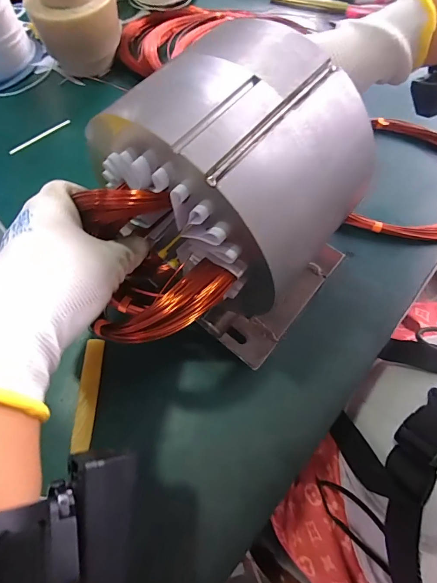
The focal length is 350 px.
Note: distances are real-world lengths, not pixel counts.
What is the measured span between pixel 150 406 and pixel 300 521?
23.2 centimetres

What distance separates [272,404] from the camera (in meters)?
0.297

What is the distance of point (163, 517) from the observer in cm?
25.7

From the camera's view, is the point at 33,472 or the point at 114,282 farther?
the point at 114,282

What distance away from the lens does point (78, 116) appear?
1.379ft

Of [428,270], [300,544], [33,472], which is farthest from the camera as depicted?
[300,544]

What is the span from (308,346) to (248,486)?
118 millimetres

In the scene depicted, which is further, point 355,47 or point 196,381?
point 196,381

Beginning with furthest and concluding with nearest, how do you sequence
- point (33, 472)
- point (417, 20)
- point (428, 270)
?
point (428, 270) → point (417, 20) → point (33, 472)

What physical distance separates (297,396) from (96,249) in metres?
0.204

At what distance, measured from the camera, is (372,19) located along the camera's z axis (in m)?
0.230

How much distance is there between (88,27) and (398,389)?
535 millimetres

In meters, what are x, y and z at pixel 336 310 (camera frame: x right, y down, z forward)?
(0.102, 0.014, 0.325)

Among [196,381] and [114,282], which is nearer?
[114,282]

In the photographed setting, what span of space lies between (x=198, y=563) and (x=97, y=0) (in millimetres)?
577

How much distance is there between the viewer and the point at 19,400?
13.3 centimetres

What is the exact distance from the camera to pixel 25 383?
138 mm

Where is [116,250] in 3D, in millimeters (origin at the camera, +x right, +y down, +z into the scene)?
(-64, -27, 204)

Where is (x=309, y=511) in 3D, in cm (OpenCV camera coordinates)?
(8.9, 22.4, 39.5)

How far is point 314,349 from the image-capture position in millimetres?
313

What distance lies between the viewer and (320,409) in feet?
0.979

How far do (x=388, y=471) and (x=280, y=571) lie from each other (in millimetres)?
317

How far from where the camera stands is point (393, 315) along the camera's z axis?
334 mm
